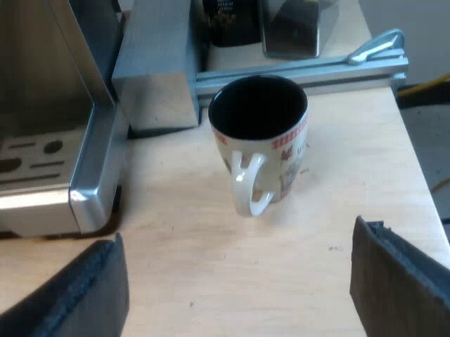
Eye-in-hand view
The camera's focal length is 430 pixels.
Query: Does the mug @ (x=258, y=112) measure less than 15 centimeters from side to side? Reply YES or NO.
Result: YES
Query: What's your best estimate of how long the mug @ (x=258, y=112) is? Use a full sentence.
Result: Lengthwise, the mug @ (x=258, y=112) comes in at around 11.5 centimeters.
Query: Estimate depth: the mug @ (x=258, y=112). Use a full sentence.
Result: From the lens, the mug @ (x=258, y=112) is about 40.8 centimeters away.
